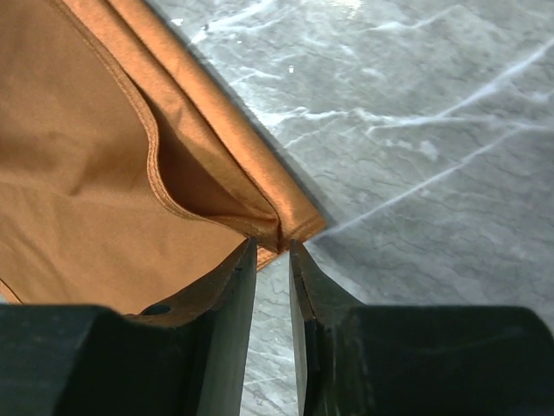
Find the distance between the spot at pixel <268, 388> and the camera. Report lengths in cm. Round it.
I'd estimate 22cm.
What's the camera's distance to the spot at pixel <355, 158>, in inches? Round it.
Around 6in.
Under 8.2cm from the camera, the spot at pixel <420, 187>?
No
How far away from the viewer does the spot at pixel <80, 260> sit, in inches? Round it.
I'd estimate 9in.
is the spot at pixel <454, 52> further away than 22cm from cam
No
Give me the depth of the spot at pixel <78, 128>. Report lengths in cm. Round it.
It's about 19cm away.
